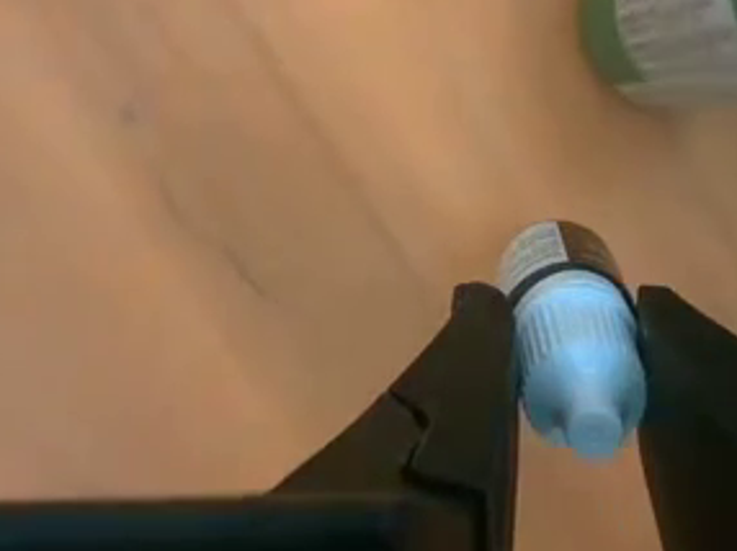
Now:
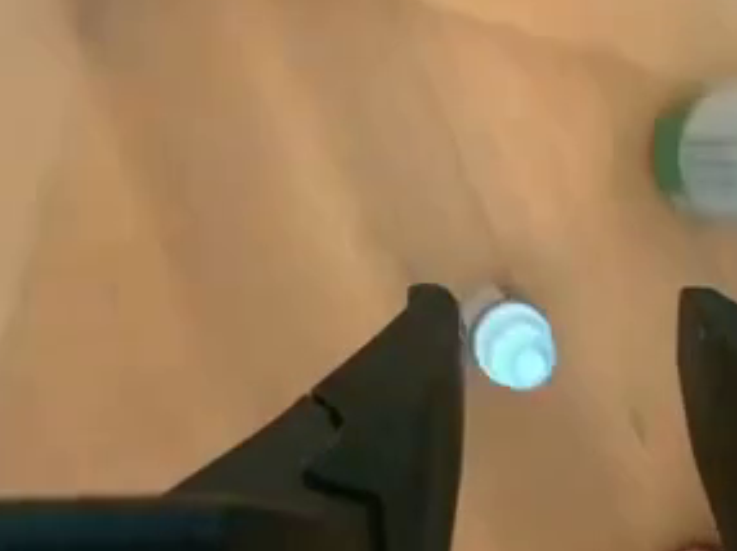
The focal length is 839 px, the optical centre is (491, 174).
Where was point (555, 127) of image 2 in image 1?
[425, 3]
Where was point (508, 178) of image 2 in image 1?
[365, 93]
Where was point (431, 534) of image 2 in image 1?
on the gripper
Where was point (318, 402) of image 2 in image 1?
on the gripper
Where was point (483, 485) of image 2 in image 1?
out of view
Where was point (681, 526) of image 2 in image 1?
out of view
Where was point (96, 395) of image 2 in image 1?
out of view
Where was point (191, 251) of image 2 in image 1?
out of view
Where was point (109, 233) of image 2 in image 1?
out of view
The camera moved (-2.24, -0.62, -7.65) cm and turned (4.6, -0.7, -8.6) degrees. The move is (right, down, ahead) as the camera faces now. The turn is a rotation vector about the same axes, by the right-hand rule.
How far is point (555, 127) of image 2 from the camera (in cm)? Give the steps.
Match in image 1: (425, 3)
Lens distortion: small
Without the rotation = (425, 3) rotated by (-4.6, 0.7, 8.6) degrees = (457, 65)
Parallax in x = 457 - 555 = -98 px
Pixels from centre = 457 - 491 = -34 px
Depth = (focal length * move right - pixels from centre * move ahead) / parallax = (839 * (-2.24) - (-34) * (-7.65)) / (-98) = (-1879.36 - 260.1) / (-98) = -2139.46 / (-98) = 21.8 cm
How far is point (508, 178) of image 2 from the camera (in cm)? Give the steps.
Match in image 1: (365, 93)
Lens distortion: small
Without the rotation = (365, 93) rotated by (-4.6, 0.7, 8.6) degrees = (384, 143)
Parallax in x = 384 - 508 = -124 px
Pixels from centre = 384 - 491 = -107 px
Depth = (focal length * move right - pixels from centre * move ahead) / parallax = (839 * (-2.24) - (-107) * (-7.65)) / (-124) = (-1879.36 - 818.55) / (-124) = -2697.91 / (-124) = 21.8 cm
